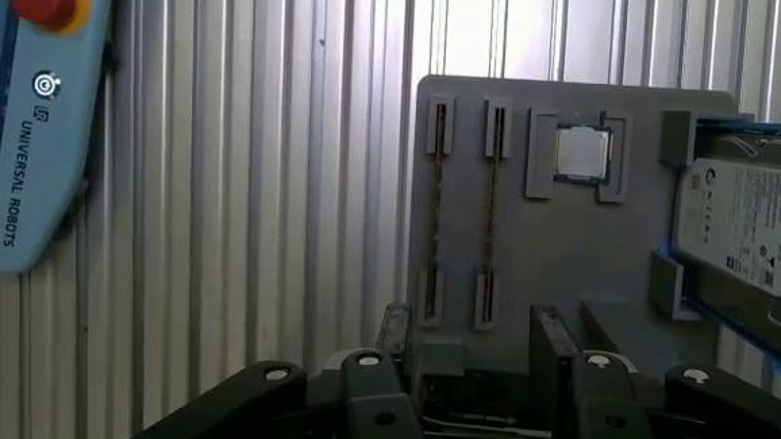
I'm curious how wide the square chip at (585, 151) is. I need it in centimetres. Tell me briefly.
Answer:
Edge to edge, the square chip at (585, 151) spans 3.3 cm.
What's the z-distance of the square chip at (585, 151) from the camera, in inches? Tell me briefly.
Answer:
The depth of the square chip at (585, 151) is 13.3 in.
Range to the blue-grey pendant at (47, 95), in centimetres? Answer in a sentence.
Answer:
The blue-grey pendant at (47, 95) appears at a camera distance of 31.9 cm.
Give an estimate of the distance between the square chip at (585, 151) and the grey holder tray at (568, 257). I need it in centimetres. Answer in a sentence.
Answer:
The estimated distance from the grey holder tray at (568, 257) to the square chip at (585, 151) is 7.1 cm.
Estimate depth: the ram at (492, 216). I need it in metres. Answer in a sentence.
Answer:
The estimated depth of the ram at (492, 216) from the camera is 0.347 m.
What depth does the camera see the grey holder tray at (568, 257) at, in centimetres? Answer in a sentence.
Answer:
From the lens, the grey holder tray at (568, 257) is about 35.1 cm away.
